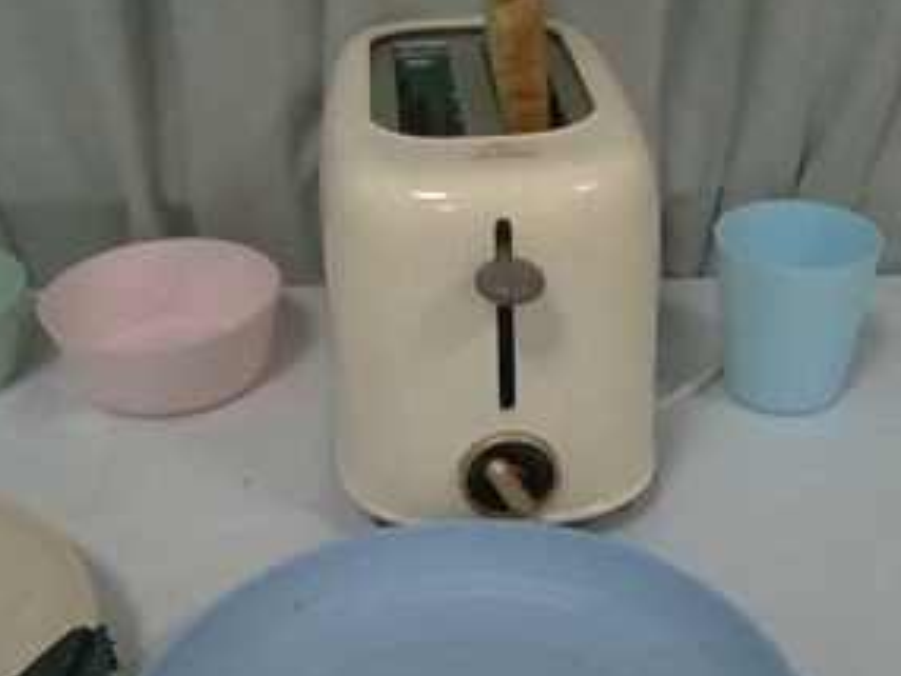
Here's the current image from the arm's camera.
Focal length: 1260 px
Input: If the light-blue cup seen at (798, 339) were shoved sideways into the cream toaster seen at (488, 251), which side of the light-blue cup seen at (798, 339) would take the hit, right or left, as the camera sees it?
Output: Left
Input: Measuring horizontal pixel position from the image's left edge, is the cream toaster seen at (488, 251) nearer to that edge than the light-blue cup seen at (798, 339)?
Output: Yes
